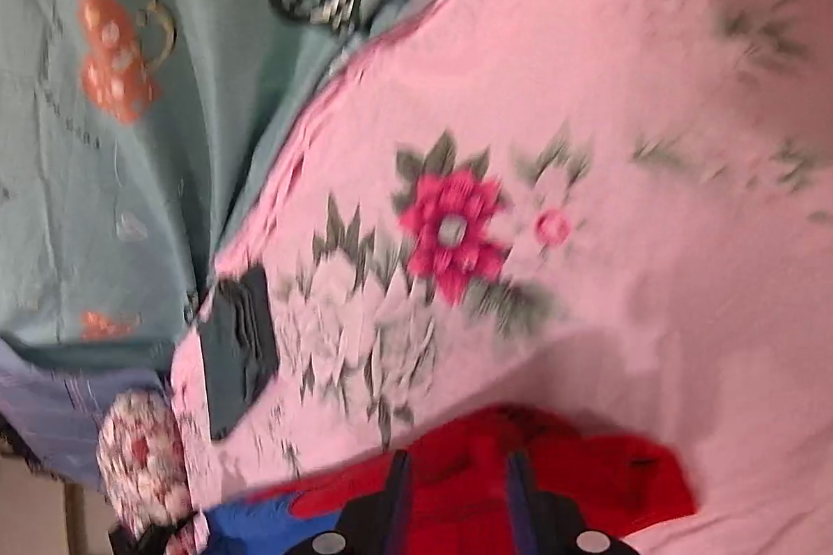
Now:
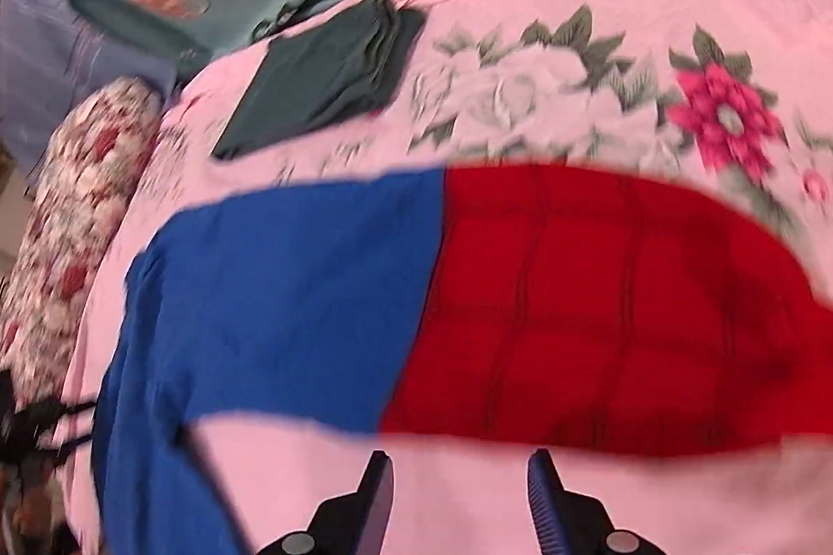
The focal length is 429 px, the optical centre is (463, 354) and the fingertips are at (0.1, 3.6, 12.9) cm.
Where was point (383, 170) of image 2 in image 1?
[298, 423]
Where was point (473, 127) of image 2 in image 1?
[321, 364]
